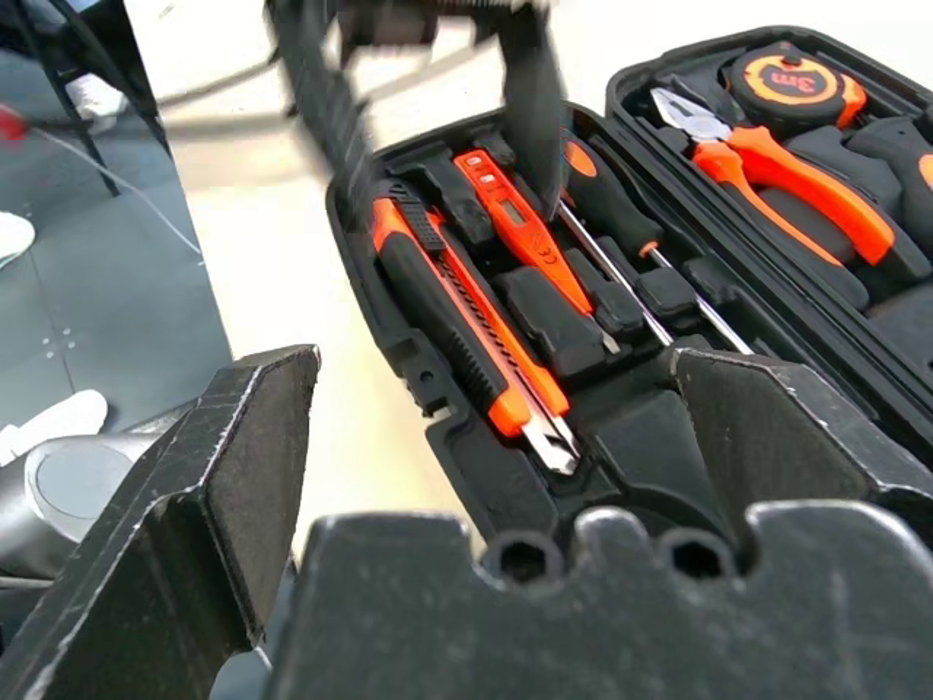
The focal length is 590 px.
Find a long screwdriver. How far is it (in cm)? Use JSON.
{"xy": [439, 288], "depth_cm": 22.9}
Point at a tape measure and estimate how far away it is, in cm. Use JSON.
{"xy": [789, 94], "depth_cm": 28.7}
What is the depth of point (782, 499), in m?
0.07
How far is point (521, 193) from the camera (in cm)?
27.2
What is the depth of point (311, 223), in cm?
28.8
